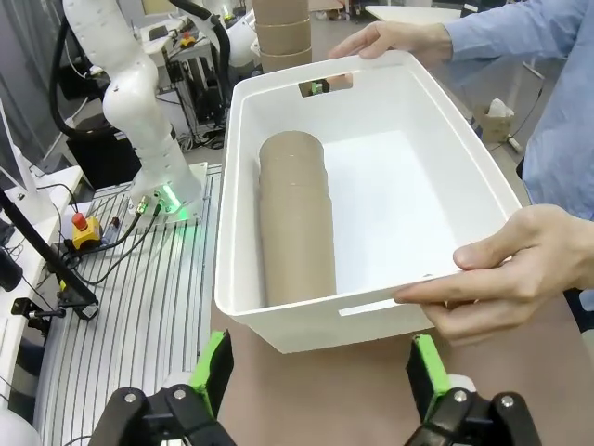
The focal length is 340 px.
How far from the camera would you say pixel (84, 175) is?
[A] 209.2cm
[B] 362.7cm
[A] 209.2cm

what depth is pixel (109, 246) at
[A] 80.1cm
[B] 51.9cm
[A] 80.1cm

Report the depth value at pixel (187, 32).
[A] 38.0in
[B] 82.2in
[B] 82.2in

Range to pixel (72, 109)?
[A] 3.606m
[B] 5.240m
[A] 3.606m

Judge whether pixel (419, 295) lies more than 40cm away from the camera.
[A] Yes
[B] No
[B] No

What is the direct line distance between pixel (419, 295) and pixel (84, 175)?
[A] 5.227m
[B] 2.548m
[B] 2.548m

